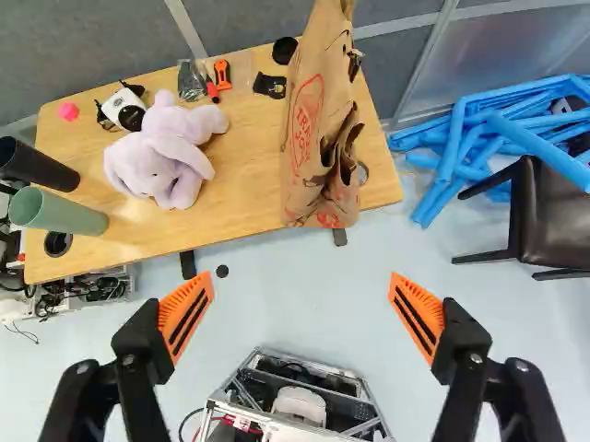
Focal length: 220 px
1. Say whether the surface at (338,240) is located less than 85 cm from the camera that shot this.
No
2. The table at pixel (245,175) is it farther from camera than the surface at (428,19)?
No
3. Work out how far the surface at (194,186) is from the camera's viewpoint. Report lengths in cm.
Approx. 55.6 cm
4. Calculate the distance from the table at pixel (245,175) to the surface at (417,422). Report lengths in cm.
Approx. 135.5 cm
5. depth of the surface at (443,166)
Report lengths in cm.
Approx. 105.1 cm
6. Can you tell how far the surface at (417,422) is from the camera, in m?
Approx. 1.038 m
